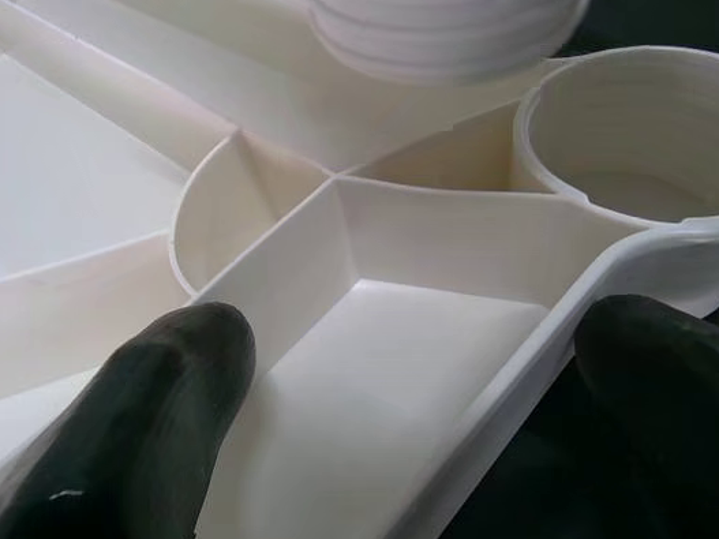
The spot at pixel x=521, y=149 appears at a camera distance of 121 millimetres.
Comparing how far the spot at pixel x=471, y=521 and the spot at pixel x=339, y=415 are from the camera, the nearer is the spot at pixel x=471, y=521.
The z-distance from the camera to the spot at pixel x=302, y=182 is 147 millimetres.
